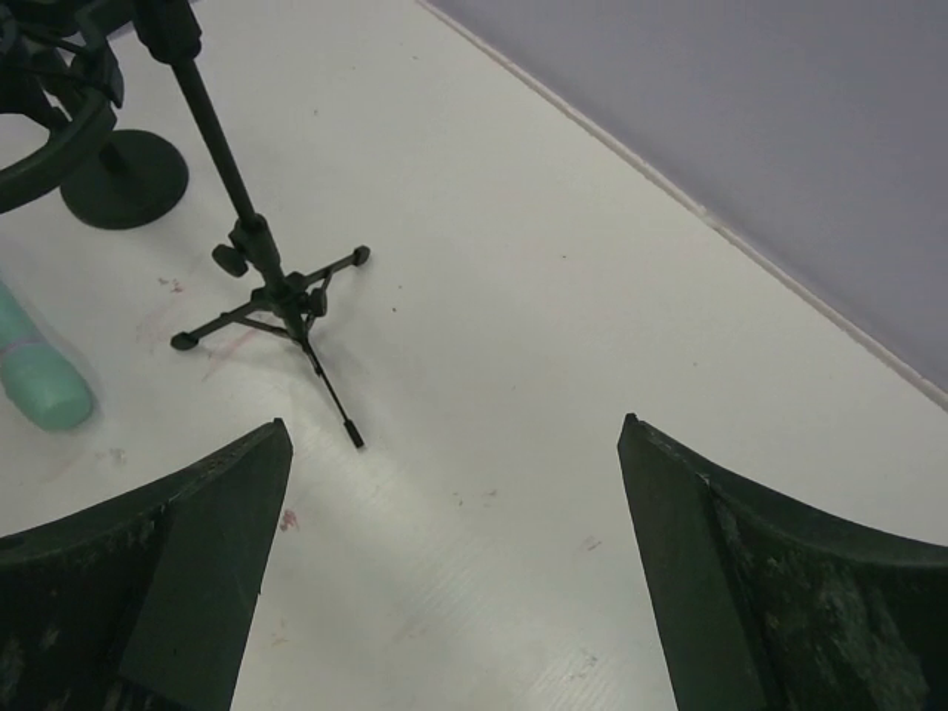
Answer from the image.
**I want to know the distance between the gripper fingertips and the small black tripod. In centimetres, please. Write numbers in words.**
Twenty centimetres.

